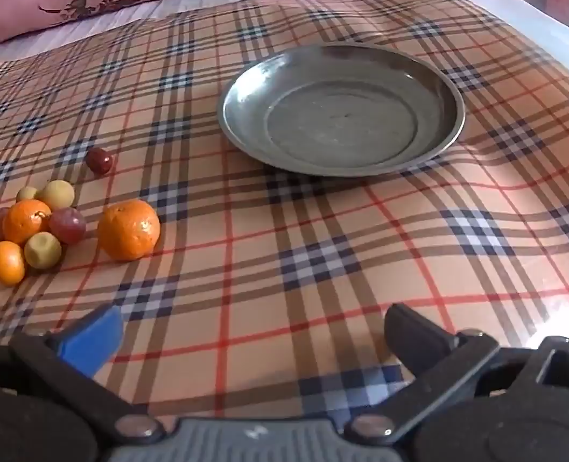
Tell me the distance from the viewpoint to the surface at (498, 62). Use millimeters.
359 mm.
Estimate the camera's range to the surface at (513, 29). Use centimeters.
38.4 cm.
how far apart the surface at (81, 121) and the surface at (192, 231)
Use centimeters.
23.4 cm.
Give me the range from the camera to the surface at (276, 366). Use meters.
0.156 m.
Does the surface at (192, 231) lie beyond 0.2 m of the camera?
Yes.
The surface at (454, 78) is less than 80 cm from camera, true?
Yes.
